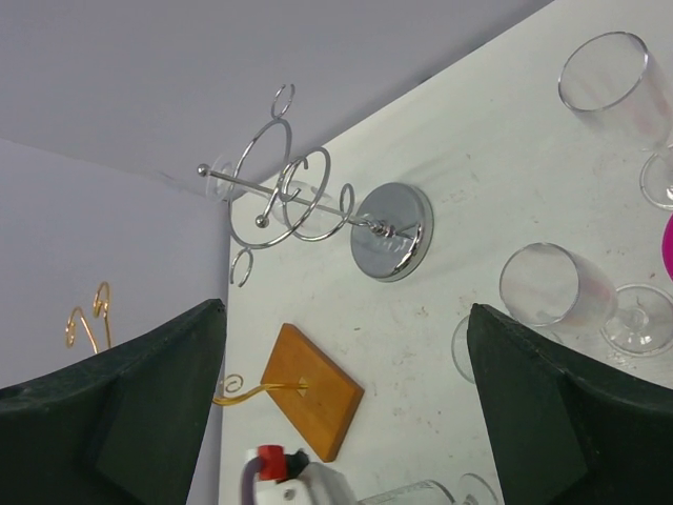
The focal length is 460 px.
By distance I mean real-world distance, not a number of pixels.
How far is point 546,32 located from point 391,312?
41.4cm

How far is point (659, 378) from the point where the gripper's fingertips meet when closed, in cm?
38.6

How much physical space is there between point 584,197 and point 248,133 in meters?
0.576

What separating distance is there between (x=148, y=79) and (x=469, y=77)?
1.554 feet

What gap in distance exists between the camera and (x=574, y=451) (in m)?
0.077

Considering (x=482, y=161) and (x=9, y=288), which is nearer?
(x=482, y=161)

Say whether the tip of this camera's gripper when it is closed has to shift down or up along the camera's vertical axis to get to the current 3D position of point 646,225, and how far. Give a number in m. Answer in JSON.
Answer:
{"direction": "up", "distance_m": 0.044}

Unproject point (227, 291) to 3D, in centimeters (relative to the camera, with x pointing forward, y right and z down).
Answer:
(101.9, -23.9, 8.7)

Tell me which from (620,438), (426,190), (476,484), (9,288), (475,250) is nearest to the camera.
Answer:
(620,438)

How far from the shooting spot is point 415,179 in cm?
66.6

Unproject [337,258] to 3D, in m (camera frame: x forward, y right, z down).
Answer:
(0.761, 0.002, 0.010)

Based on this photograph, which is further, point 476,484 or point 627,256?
point 476,484

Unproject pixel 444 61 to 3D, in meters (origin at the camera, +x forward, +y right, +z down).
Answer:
(0.666, 0.160, -0.282)

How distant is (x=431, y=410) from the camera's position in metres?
0.564

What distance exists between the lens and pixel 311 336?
770 mm

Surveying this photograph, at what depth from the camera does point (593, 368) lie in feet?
0.288

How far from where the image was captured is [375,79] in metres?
0.706

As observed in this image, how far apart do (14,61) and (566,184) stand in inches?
29.43

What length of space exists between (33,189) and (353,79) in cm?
59.5

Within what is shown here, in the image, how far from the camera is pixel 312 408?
2.306 feet

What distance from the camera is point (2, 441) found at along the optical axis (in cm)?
5.5

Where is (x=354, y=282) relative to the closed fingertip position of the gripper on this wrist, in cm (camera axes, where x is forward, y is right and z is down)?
(56.8, 2.7, 2.9)

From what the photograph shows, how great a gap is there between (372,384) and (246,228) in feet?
1.656

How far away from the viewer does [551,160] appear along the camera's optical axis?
20.17 inches

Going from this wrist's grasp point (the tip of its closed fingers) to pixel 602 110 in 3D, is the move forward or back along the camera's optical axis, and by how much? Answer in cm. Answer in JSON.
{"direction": "forward", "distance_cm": 12.5}

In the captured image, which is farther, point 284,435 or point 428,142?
point 284,435

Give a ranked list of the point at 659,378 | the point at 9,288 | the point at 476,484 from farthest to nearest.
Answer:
the point at 9,288 > the point at 476,484 > the point at 659,378
